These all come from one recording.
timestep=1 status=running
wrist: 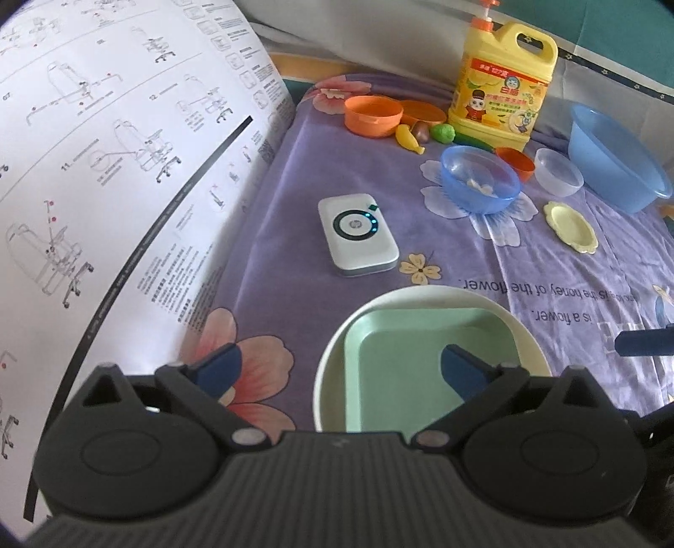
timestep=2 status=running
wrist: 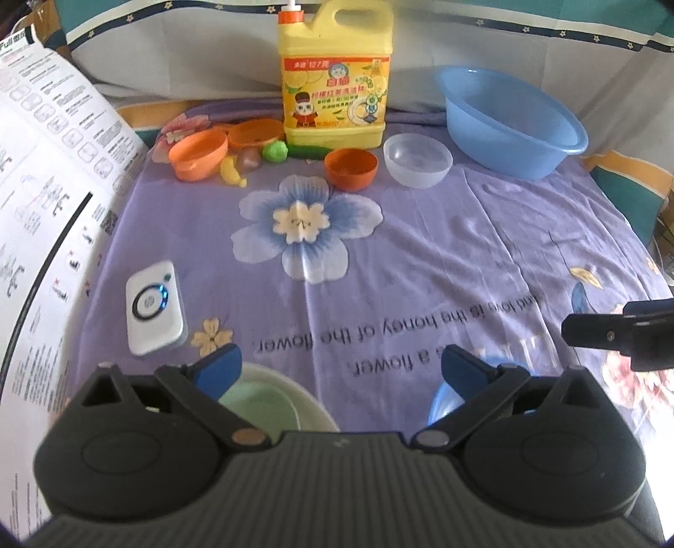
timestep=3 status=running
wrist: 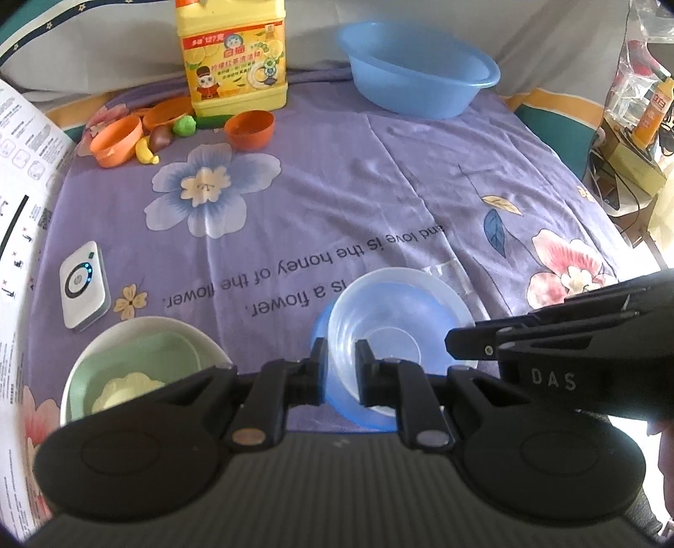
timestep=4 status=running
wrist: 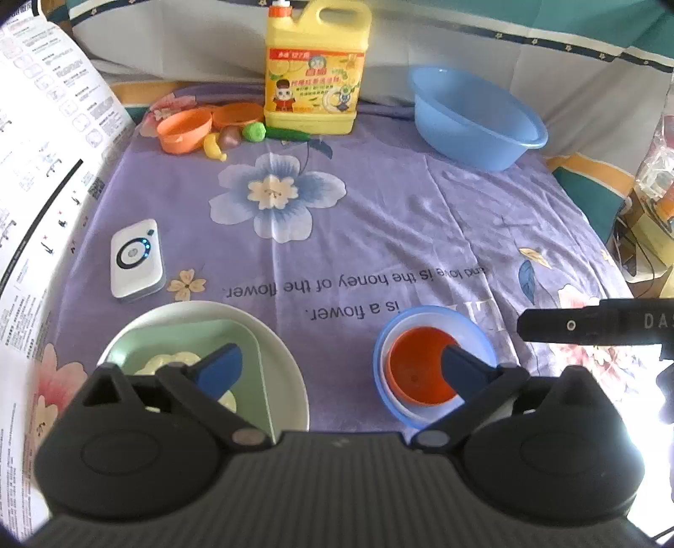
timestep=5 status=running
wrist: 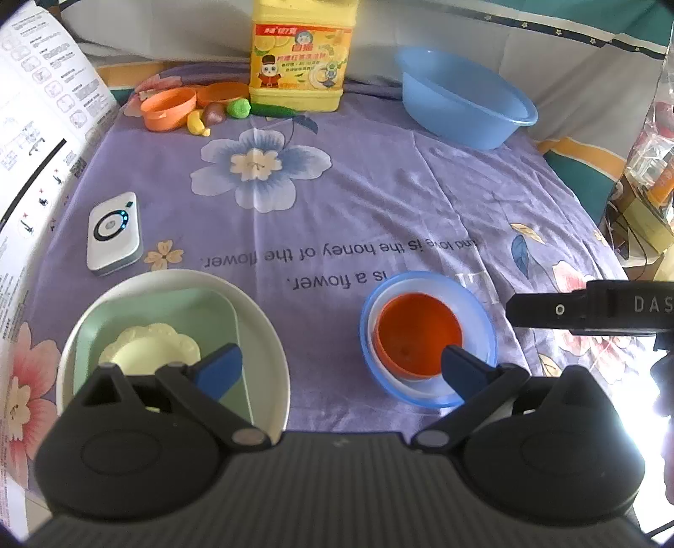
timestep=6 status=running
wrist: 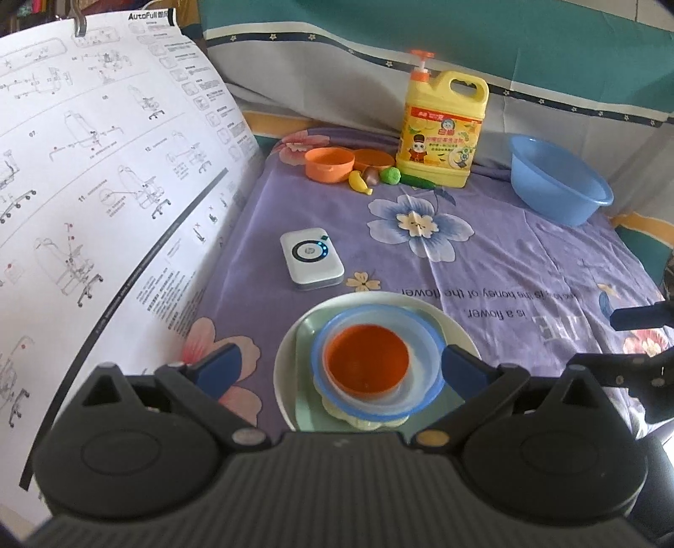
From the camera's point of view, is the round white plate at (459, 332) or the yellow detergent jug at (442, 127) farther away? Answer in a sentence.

Between the yellow detergent jug at (442, 127) and the round white plate at (459, 332), the greater distance from the camera belongs to the yellow detergent jug.

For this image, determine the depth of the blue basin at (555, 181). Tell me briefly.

The blue basin at (555, 181) sits 451 mm from the camera.

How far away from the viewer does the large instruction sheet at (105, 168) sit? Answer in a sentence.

The distance between the lens and the large instruction sheet at (105, 168) is 283 mm.

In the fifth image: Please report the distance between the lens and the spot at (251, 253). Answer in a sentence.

Judging by eye, the spot at (251, 253) is 275 mm from the camera.

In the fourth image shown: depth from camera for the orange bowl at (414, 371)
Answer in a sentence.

The distance from the camera to the orange bowl at (414, 371) is 228 mm.

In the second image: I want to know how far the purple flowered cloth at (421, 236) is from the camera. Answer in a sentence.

The camera depth at the purple flowered cloth at (421, 236) is 335 mm.

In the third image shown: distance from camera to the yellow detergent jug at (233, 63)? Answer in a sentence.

The distance from the camera to the yellow detergent jug at (233, 63) is 342 mm.

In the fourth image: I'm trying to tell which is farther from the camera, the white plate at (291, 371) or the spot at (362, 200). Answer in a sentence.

As for the white plate at (291, 371) and the spot at (362, 200), the farther away is the spot at (362, 200).

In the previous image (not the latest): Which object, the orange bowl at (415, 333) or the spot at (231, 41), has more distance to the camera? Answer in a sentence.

Between the orange bowl at (415, 333) and the spot at (231, 41), the object deeper in the scene is the spot at (231, 41).

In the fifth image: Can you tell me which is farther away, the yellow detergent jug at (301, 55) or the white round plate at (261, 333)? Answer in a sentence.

Between the yellow detergent jug at (301, 55) and the white round plate at (261, 333), the greater distance from the camera belongs to the yellow detergent jug.

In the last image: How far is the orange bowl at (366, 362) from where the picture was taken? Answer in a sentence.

Looking through the camera, the orange bowl at (366, 362) is about 244 mm away.

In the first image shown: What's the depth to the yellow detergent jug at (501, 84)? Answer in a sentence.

Judging by eye, the yellow detergent jug at (501, 84) is 365 mm from the camera.

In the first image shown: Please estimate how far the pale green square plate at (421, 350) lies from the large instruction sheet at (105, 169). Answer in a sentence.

From the pale green square plate at (421, 350) to the large instruction sheet at (105, 169) it is 316 mm.

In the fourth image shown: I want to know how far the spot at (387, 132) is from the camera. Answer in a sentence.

The camera sees the spot at (387, 132) at a depth of 507 mm.

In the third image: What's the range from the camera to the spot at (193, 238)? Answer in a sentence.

The spot at (193, 238) lies at roughly 294 mm from the camera.

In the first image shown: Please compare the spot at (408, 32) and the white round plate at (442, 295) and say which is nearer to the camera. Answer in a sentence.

Of the spot at (408, 32) and the white round plate at (442, 295), nearest the camera position is the white round plate at (442, 295).

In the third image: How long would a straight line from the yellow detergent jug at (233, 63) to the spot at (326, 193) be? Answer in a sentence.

The straight-line distance between the yellow detergent jug at (233, 63) and the spot at (326, 193) is 239 mm.

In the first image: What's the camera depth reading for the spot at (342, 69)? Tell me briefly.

The depth of the spot at (342, 69) is 511 mm.

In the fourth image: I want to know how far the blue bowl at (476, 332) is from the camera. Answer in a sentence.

The camera depth at the blue bowl at (476, 332) is 239 mm.

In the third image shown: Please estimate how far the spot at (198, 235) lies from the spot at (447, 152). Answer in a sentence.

The segment joining the spot at (198, 235) and the spot at (447, 152) has a length of 332 mm.

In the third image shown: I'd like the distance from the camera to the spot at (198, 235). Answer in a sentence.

The z-distance from the camera to the spot at (198, 235) is 296 mm.

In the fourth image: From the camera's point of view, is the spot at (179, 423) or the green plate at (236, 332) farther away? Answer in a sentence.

Between the green plate at (236, 332) and the spot at (179, 423), the greater distance from the camera belongs to the green plate at (236, 332).

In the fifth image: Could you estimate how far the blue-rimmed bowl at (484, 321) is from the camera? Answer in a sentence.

Looking through the camera, the blue-rimmed bowl at (484, 321) is about 217 mm away.

